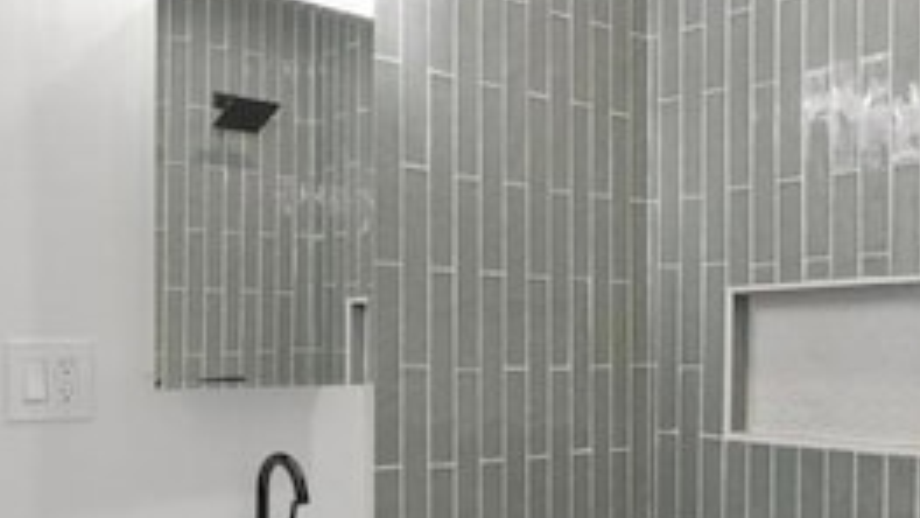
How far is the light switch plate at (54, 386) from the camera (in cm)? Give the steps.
Opposite edges: (5, 381), (94, 381)
Physical size ≈ 14.6 cm
Size in pixels = 94 - 5 = 89 px
Focal length ≈ 1020 px
Distance from the camera = focal length * physical size / size in pixels = 1020 * 14.6 / 89 = 167.3 cm
